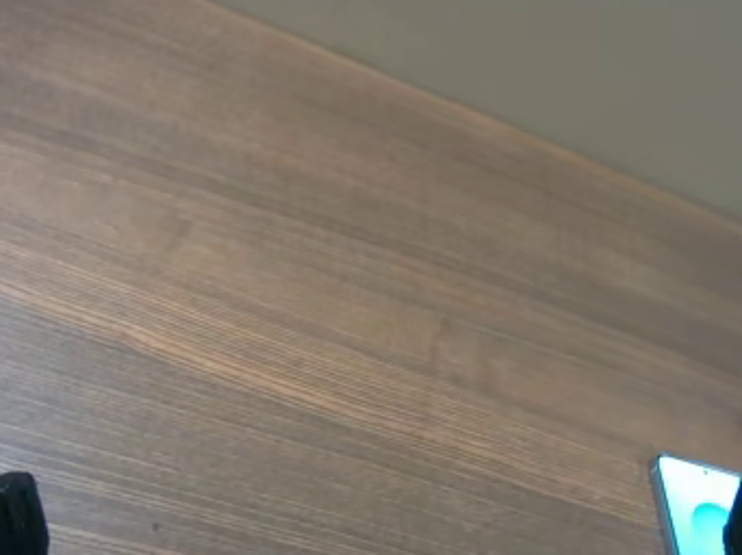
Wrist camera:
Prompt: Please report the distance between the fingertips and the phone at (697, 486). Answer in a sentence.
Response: From the end effector fingertips to the phone at (697, 486) it is 37.3cm.

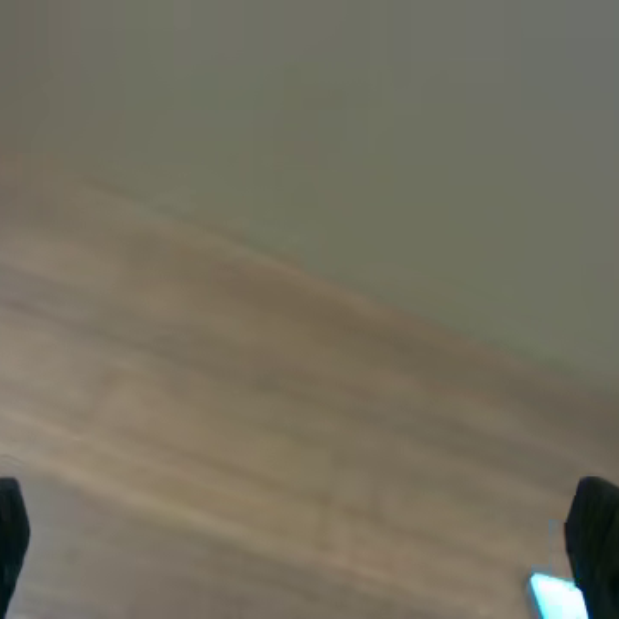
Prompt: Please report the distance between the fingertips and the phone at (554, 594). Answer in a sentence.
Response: From the end effector fingertips to the phone at (554, 594) it is 34.8cm.

